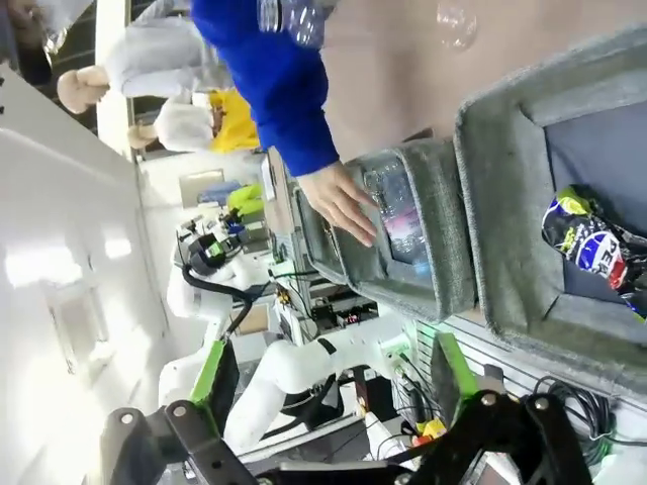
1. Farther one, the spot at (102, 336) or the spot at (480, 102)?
the spot at (102, 336)
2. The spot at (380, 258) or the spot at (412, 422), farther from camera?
the spot at (412, 422)
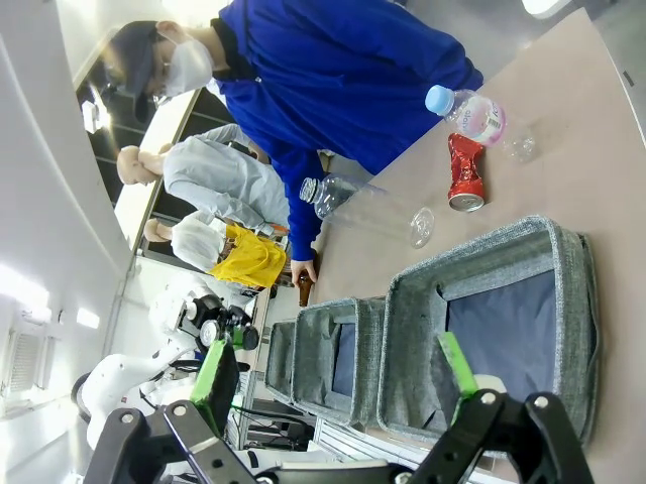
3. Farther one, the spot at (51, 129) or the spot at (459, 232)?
the spot at (51, 129)
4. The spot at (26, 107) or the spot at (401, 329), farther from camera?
the spot at (26, 107)
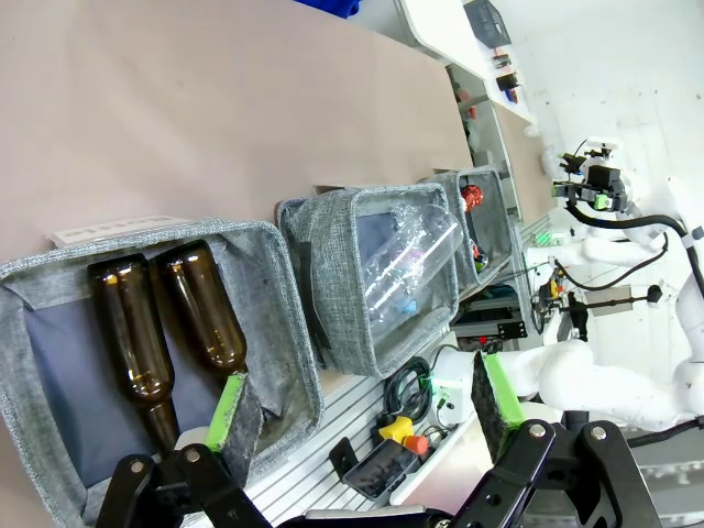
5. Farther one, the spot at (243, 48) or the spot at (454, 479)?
the spot at (454, 479)
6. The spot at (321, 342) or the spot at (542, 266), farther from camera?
the spot at (542, 266)
